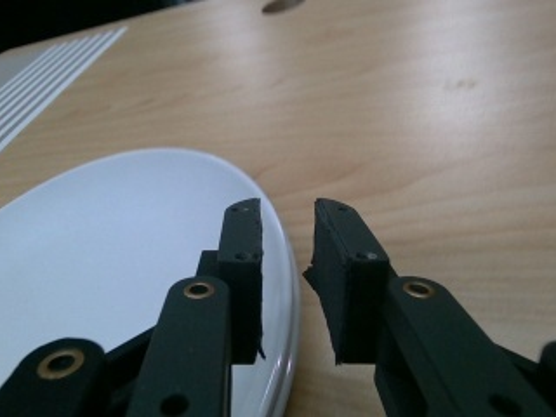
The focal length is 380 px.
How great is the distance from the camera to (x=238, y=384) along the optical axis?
0.357 feet

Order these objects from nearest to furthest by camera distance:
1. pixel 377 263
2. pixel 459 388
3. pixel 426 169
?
pixel 459 388 → pixel 377 263 → pixel 426 169

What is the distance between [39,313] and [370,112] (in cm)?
21.1

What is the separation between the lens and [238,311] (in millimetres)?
74

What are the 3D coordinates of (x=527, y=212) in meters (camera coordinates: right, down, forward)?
(0.099, 0.002, 0.155)

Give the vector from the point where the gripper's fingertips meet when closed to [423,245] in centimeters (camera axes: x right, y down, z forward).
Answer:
(5.7, 0.9, 4.5)

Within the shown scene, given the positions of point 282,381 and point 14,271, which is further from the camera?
point 14,271

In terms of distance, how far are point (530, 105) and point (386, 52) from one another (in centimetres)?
10.5

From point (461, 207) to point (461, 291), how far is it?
0.133 feet

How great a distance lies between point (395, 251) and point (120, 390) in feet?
0.409

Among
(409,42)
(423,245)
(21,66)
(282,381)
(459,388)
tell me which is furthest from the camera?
(21,66)

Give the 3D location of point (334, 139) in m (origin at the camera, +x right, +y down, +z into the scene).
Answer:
(0.032, -0.039, 0.219)

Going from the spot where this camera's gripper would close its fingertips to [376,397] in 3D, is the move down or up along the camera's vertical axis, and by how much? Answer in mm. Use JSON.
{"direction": "down", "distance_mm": 55}

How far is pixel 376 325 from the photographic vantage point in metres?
0.075

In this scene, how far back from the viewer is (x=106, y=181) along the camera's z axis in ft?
0.685

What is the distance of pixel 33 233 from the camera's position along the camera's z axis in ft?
0.667

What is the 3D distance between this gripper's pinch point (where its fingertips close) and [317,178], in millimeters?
93

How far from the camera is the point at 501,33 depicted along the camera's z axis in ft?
0.803

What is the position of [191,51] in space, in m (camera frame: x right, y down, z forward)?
(-0.087, -0.158, 0.375)

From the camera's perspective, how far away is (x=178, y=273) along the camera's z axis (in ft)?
0.570

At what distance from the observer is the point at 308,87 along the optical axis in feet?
0.871

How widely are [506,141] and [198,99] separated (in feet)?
0.698

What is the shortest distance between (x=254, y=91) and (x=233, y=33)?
5.18 inches

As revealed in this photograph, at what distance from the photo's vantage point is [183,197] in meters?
0.184

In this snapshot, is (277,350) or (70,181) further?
(70,181)

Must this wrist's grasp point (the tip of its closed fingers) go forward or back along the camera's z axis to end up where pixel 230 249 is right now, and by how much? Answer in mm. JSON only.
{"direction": "back", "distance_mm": 38}

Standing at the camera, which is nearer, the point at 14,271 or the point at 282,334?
the point at 282,334
